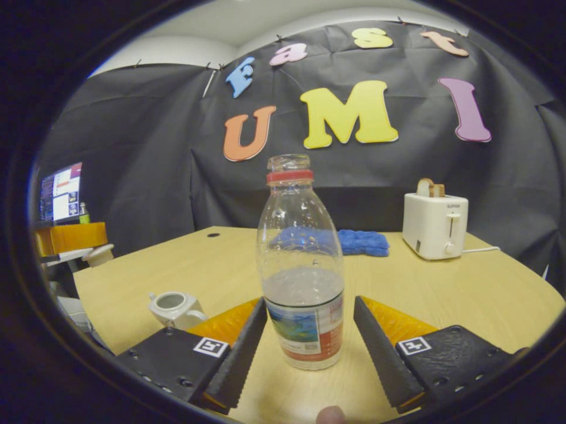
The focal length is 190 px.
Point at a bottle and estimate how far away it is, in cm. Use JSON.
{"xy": [300, 259], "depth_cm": 11.5}
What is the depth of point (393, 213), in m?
0.647
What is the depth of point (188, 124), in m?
1.015
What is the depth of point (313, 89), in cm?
67.0
